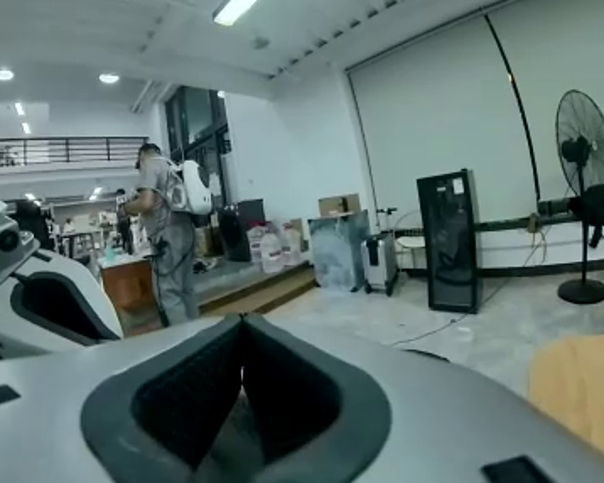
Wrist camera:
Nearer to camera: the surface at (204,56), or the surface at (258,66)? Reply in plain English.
The surface at (204,56) is closer.
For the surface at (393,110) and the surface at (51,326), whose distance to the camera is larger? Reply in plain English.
It would be the surface at (393,110).
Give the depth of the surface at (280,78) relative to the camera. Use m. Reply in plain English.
3.33 m, roughly.
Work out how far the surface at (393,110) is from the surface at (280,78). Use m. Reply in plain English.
roughly 1.76 m
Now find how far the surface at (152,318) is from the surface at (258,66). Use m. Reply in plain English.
My estimate is 3.36 m.
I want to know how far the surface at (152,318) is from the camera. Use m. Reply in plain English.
Looks like 1.98 m.
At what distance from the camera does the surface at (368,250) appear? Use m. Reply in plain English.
The depth is 2.59 m.
